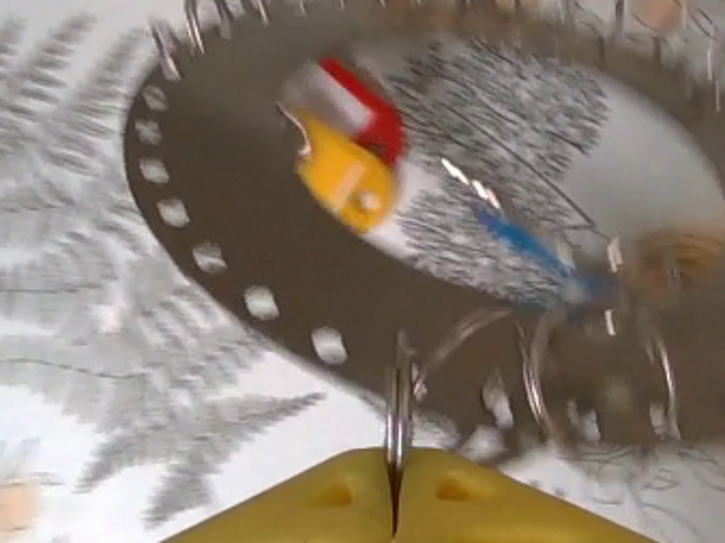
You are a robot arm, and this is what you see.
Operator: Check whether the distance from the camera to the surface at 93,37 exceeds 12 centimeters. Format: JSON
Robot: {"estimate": true}
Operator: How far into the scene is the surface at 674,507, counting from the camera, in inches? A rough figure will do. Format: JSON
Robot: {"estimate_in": 7}
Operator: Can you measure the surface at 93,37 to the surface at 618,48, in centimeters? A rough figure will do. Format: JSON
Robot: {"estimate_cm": 14}
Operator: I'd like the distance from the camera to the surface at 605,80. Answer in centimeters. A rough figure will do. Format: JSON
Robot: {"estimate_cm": 21}
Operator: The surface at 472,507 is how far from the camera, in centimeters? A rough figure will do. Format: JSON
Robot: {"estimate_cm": 8}
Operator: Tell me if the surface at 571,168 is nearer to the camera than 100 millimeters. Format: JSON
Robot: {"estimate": false}
